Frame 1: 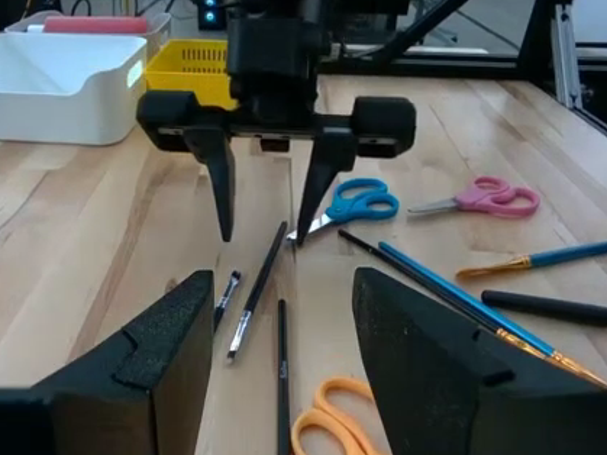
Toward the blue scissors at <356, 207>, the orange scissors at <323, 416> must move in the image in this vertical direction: up.
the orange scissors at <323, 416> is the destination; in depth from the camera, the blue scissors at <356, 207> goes closer
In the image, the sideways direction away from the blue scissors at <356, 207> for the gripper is left.
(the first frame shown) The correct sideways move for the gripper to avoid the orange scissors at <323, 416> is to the left.
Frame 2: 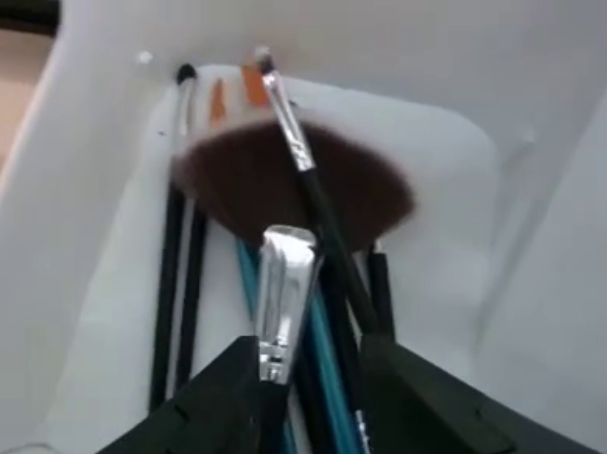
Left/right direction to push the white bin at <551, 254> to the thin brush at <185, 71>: left.
